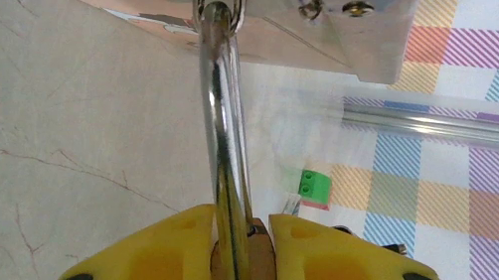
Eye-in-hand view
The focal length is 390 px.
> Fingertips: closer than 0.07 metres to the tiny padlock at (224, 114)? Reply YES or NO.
YES
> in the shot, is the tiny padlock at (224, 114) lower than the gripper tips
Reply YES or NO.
NO
